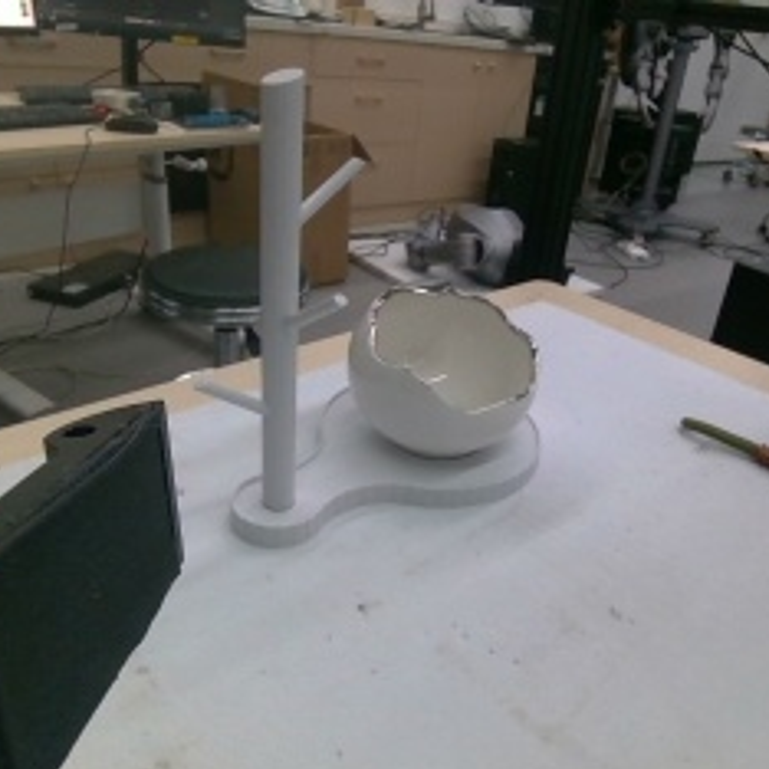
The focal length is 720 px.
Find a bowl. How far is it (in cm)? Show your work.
Pixel: (445, 359)
Edge pixels: (349, 371), (537, 371)
Span in pixels = 537 − 349 = 188 px
True span ≈ 13.2 cm
Distance = focal length × true span ÷ span in pixels = 720 × 13.2 ÷ 188 = 50.6 cm
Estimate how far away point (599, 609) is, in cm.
41.6
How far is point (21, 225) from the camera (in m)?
1.941
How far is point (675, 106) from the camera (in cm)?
357.4
